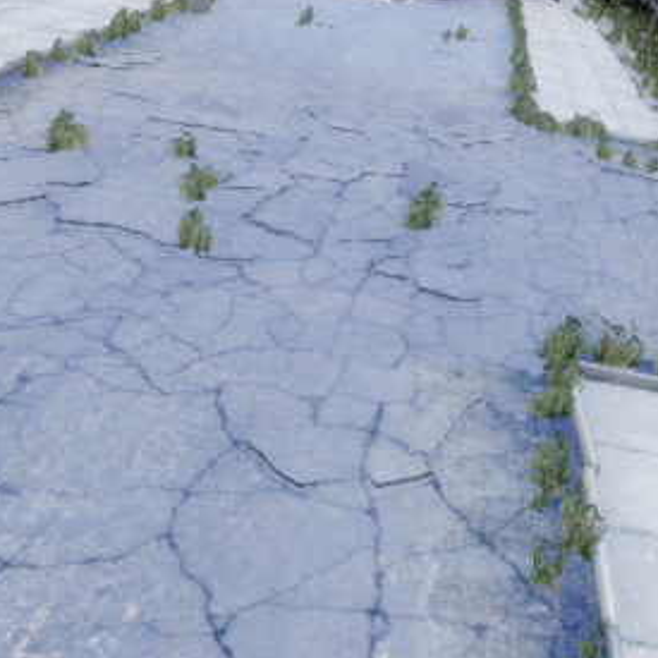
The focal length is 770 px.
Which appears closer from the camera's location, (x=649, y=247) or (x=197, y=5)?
(x=649, y=247)

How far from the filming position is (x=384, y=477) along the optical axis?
610 centimetres

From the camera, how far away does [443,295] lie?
8575 mm

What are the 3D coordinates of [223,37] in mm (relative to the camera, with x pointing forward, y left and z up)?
(17494, 2243, 6605)

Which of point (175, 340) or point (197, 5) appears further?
point (197, 5)

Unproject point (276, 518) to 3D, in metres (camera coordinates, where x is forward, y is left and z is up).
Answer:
(5.84, 0.31, -1.33)

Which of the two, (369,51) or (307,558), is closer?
(307,558)

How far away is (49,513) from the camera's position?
5799 millimetres

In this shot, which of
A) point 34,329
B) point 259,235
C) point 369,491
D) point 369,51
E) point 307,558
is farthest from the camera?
point 369,51

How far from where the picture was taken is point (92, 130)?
11.0 meters

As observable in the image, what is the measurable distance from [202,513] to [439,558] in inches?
67.2

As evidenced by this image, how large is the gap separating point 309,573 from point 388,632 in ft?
2.25

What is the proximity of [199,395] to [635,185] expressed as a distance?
29.7ft

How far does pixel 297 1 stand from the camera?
73.2 feet

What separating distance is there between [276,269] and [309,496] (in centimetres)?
346

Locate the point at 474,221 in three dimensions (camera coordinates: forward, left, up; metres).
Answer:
(10.53, -2.09, 1.53)

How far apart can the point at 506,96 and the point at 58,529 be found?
45.0 ft

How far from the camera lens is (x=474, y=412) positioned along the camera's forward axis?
6.97 metres

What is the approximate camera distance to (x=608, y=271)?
962 cm

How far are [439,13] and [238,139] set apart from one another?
15.1 meters

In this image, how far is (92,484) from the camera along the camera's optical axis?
6033mm

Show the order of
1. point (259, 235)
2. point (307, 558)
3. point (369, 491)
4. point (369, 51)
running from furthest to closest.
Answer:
point (369, 51) → point (259, 235) → point (369, 491) → point (307, 558)

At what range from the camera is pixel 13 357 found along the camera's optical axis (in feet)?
23.6
